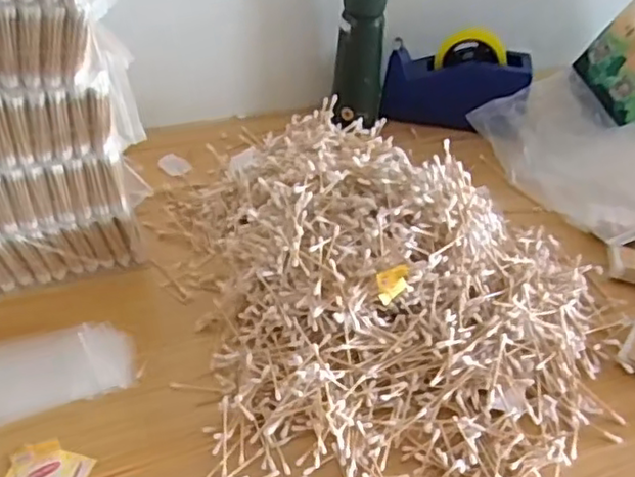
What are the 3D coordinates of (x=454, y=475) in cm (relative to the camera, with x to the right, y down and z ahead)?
(11.9, 20.5, 55.6)

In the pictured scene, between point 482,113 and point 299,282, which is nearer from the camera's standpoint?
point 299,282

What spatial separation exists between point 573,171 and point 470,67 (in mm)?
205

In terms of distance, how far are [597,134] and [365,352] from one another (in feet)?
1.686

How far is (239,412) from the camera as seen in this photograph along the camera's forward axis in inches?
23.26

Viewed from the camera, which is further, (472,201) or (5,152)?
(472,201)

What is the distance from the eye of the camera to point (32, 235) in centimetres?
67.6

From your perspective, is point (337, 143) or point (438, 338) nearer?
point (438, 338)

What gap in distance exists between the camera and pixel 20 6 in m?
0.535

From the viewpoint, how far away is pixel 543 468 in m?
0.564

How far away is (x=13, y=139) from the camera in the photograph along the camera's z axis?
23.82 inches

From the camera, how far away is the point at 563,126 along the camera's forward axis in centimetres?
91.8

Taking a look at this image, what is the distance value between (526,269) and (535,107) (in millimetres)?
319

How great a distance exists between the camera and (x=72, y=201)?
0.668m

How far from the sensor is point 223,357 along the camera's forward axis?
2.089 ft

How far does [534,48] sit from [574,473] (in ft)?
2.420

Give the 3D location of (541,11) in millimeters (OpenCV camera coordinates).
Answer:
(352, -352, 1076)

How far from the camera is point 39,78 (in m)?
0.579

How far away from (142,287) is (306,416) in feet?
0.890

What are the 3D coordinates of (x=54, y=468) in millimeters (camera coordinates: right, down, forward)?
(-221, 194, 557)

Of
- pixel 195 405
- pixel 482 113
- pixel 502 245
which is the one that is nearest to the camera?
pixel 195 405

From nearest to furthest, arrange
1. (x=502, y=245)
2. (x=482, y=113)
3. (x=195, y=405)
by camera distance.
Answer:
(x=195, y=405)
(x=502, y=245)
(x=482, y=113)

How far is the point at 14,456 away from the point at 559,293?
542mm
